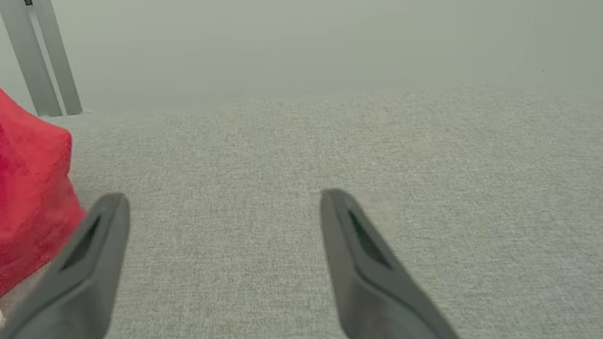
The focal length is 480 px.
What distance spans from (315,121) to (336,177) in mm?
92

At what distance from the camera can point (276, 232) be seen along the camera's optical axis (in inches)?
11.30

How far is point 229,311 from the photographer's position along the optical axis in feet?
0.783

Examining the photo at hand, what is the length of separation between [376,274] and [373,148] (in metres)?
0.289

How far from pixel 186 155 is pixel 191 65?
1.356 feet

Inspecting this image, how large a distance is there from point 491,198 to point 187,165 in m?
0.201

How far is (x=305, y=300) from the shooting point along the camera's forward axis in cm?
24.6

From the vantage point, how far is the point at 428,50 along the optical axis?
77.3 centimetres

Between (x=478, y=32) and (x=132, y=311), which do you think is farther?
(x=478, y=32)

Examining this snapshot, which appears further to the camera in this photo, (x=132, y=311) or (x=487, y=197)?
(x=487, y=197)

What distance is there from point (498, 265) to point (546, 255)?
27 millimetres

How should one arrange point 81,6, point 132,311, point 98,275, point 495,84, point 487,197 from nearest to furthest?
1. point 98,275
2. point 132,311
3. point 487,197
4. point 495,84
5. point 81,6

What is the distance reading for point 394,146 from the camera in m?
0.374

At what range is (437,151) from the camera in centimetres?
36.9

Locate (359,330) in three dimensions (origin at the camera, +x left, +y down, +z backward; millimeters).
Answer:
(-10, 28, -86)

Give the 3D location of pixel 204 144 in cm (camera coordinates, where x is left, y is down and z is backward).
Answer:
(7.7, -2.0, -37.9)

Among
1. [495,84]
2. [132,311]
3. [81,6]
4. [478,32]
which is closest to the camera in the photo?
[132,311]

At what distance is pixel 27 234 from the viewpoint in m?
0.241

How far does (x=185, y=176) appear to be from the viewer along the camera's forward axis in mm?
335

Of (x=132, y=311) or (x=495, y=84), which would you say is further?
(x=495, y=84)

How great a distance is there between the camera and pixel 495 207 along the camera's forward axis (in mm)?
313

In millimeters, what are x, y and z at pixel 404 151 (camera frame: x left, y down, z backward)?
(-71, -13, -366)

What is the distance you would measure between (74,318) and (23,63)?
76.8 centimetres
